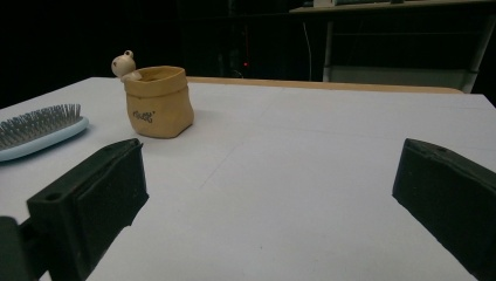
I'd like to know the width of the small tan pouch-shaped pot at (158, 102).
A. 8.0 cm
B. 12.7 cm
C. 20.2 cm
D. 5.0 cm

A

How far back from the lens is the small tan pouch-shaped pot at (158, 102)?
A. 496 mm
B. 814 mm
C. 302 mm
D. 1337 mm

C

